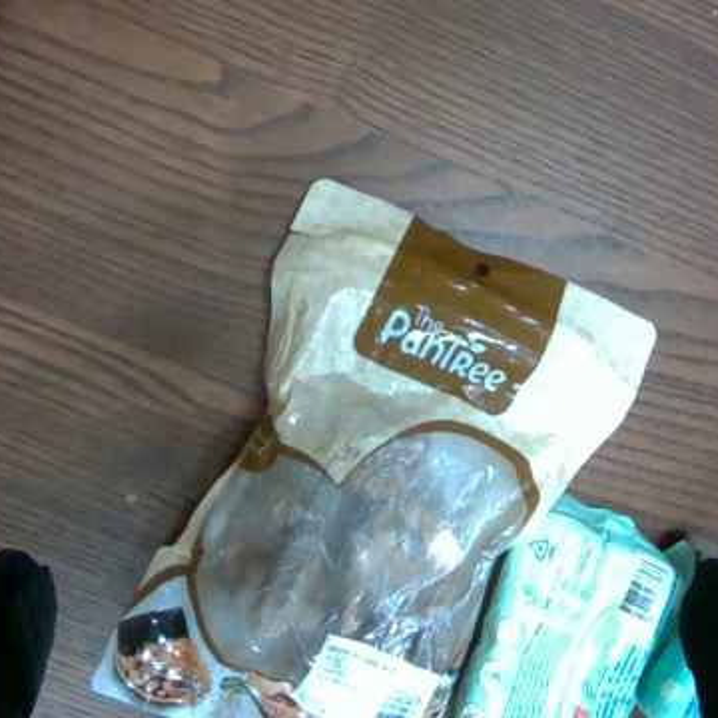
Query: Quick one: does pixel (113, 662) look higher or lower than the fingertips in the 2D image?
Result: Pixel (113, 662) is lower in the 2D image.
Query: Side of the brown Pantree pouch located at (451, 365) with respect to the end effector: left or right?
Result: From what I can see, right.
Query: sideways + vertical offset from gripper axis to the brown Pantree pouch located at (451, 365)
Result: You'd move 0.036 m right and 0.040 m down.
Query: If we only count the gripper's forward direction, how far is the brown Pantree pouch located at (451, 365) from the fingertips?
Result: 0.154 m forward.
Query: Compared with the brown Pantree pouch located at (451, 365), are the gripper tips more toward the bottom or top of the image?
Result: The gripper tips are closer to the bottom edge than the brown Pantree pouch located at (451, 365).
